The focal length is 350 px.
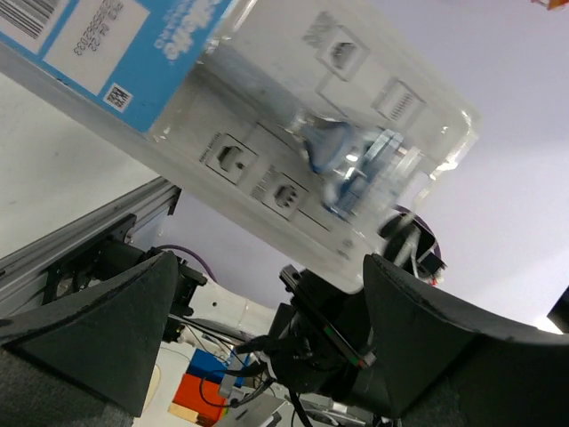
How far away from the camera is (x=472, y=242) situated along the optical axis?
76.9cm

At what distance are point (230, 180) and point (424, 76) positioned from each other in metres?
0.096

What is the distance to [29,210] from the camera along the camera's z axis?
318 millimetres

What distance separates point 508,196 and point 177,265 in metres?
0.781

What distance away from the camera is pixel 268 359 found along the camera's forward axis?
1.009ft

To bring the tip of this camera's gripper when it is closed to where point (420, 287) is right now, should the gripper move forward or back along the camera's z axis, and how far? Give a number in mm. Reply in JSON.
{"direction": "back", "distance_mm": 49}

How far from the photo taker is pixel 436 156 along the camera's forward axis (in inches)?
6.39

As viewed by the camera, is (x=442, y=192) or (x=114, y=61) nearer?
(x=114, y=61)

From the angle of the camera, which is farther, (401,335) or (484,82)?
(484,82)

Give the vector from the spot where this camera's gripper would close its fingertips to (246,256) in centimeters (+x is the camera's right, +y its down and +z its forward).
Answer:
(-8.0, 7.5, 67.5)

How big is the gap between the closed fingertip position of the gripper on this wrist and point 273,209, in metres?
0.021

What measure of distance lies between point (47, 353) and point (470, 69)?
77.9 cm

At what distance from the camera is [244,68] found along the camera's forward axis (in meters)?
0.143

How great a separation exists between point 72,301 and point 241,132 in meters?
0.094

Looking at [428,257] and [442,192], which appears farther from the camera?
[442,192]

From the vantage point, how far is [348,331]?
20.4 cm

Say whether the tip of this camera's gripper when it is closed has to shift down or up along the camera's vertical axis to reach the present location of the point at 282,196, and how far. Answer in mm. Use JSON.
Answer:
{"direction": "up", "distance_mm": 27}

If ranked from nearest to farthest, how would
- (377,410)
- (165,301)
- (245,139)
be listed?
(165,301), (245,139), (377,410)

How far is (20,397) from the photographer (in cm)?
6.2

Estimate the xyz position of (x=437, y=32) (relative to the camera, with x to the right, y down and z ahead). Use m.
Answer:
(0.289, -0.344, 0.644)

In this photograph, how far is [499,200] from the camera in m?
0.734

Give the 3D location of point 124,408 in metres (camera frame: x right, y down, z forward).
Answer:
(-0.045, 0.055, 0.099)

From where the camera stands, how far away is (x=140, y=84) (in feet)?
0.394

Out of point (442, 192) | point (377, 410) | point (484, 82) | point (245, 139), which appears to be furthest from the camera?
point (442, 192)

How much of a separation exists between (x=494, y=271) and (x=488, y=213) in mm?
145

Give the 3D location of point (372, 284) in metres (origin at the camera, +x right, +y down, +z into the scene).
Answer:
(0.034, 0.025, 0.132)

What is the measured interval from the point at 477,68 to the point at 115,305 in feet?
2.507
